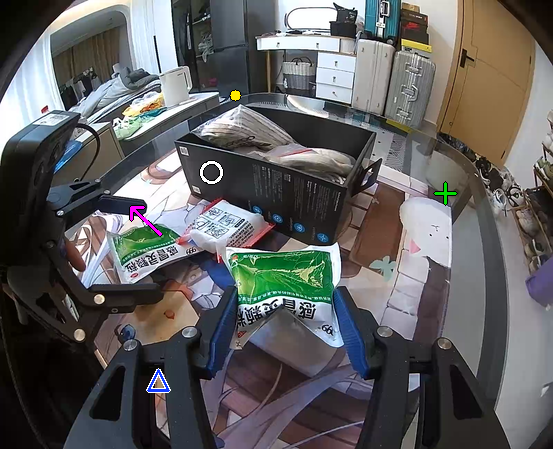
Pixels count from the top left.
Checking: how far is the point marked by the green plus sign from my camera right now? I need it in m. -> 0.269 m.
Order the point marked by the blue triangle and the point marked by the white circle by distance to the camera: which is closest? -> It's the point marked by the blue triangle.
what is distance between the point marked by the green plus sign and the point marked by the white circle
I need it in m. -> About 0.340 m.
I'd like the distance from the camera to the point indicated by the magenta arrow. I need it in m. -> Its depth is about 0.171 m.
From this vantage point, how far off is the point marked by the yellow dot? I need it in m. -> It's about 1.971 m away.
